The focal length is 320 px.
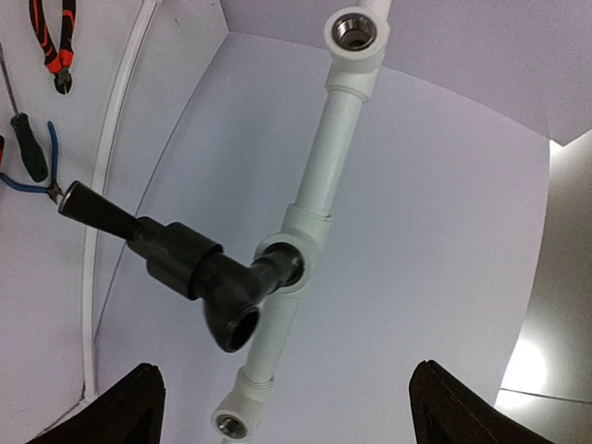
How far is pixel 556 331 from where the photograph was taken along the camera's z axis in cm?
58.6

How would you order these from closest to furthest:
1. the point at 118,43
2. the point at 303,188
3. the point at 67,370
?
1. the point at 303,188
2. the point at 118,43
3. the point at 67,370

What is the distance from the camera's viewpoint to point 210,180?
2.204 feet

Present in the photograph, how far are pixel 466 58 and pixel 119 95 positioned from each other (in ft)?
2.29

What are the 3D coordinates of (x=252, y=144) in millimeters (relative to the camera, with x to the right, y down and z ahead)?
(-80, -171, 682)

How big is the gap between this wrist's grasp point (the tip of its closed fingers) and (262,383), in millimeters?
169

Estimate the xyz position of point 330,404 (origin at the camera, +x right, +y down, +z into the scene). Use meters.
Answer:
(0.085, 0.374, 0.577)

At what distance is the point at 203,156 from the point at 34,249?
0.41 meters

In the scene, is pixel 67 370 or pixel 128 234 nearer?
pixel 128 234

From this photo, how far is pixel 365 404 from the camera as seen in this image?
57.3 cm

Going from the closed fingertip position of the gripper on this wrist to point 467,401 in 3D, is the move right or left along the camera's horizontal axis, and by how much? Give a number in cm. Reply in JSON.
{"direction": "right", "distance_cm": 4.7}

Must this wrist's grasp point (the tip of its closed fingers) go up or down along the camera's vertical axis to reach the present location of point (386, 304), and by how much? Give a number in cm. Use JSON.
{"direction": "down", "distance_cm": 11.4}

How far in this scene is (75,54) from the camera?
33.2cm

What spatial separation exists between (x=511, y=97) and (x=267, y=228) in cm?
66.1

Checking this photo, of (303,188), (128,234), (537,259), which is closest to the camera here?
(128,234)

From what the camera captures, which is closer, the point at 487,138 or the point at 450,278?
the point at 450,278

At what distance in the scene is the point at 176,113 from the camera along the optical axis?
0.66 metres

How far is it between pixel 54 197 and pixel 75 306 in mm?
239

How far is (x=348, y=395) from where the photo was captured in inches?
22.80

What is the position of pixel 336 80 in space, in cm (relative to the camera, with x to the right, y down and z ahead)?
(3.1, -9.4, 19.5)

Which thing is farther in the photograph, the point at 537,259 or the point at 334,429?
the point at 537,259

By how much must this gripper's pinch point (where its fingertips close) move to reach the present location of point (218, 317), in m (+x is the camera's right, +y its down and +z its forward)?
(-0.027, -0.015, 0.024)

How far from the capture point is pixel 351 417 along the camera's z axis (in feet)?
1.87

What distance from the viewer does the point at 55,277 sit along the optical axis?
17.13 inches

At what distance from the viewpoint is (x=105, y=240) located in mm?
569

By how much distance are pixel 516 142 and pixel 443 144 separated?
22.6 cm

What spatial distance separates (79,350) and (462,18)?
102.8 cm
